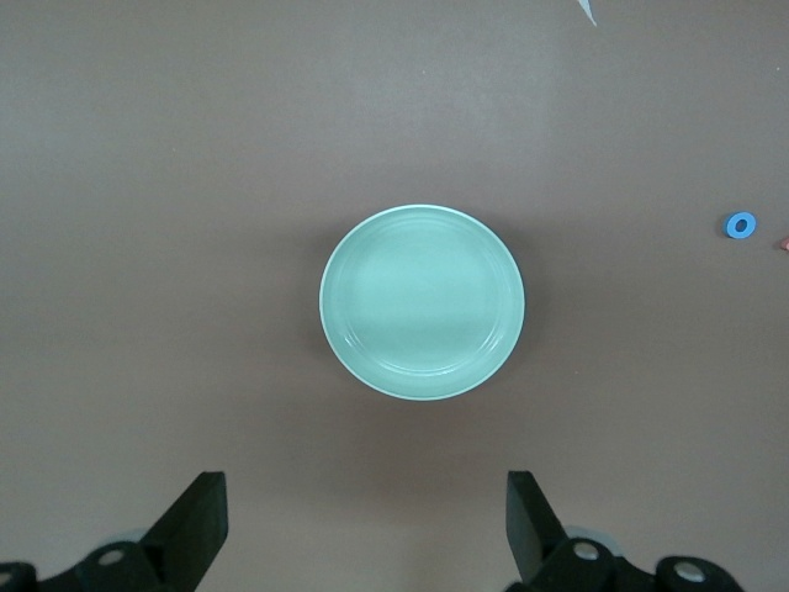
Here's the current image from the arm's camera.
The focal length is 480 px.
Q: What left-right shift would put the TCP in line with the green plate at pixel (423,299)?
A: 1.4 inches to the right
Q: Please estimate how far the green plate lies ahead of the gripper tips along its pointing axis.
A: 12.6 inches
Q: Vertical misalignment, gripper frame, to the green plate: how much and which way?
A: 1.4 inches up
